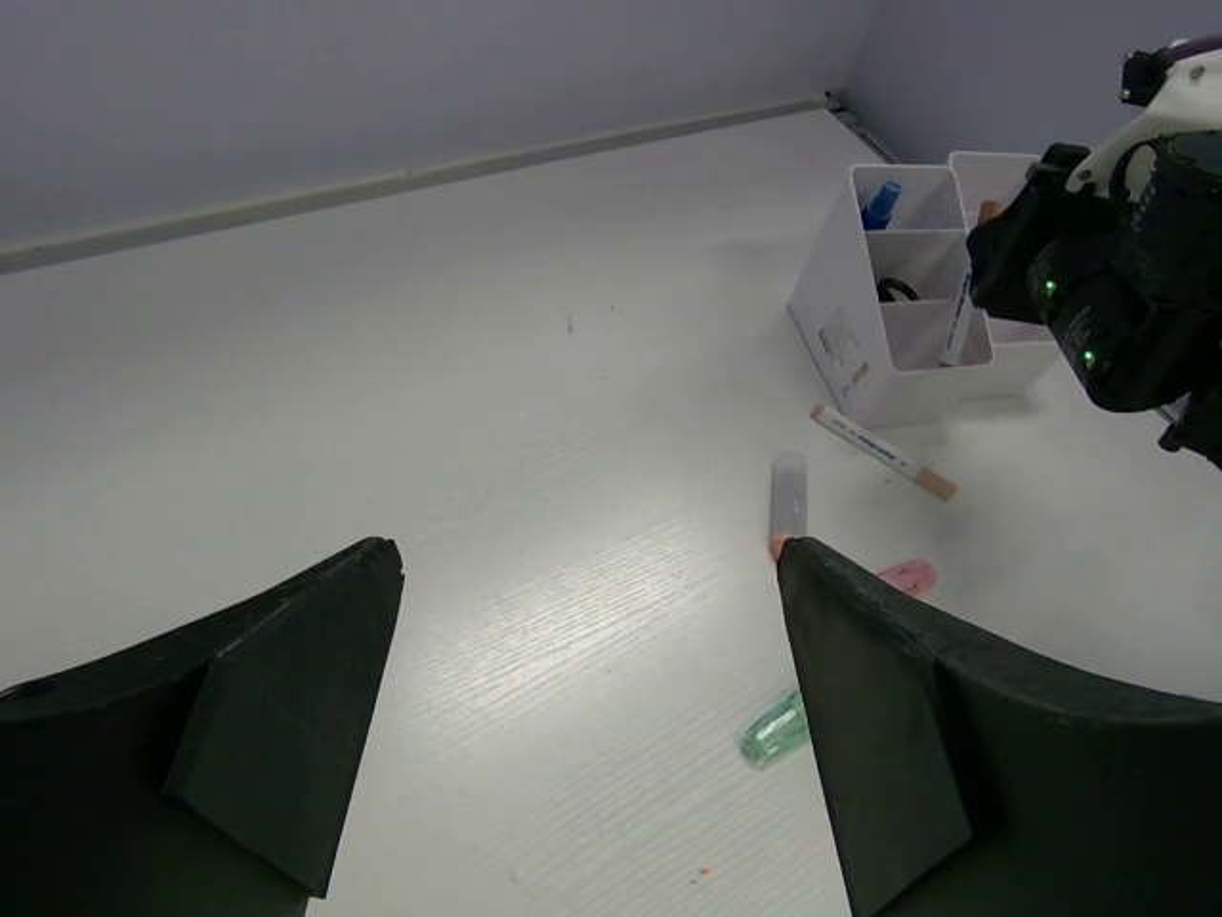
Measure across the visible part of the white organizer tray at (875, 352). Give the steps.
Actual size: about 19.7 cm
Opposite edges: (903, 165), (934, 420)
Size in pixels = sqrt((934 - 903)^2 + (420 - 165)^2) = 257 px
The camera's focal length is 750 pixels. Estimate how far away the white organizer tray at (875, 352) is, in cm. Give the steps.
Distance from the camera = focal length * actual size / size in pixels = 750 * 19.7 / 257 = 57.5 cm
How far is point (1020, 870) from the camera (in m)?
0.066
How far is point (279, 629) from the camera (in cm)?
9.7
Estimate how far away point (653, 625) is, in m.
0.461
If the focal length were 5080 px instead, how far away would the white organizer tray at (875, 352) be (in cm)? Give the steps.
Distance from the camera = focal length * actual size / size in pixels = 5080 * 19.7 / 257 = 389.4 cm
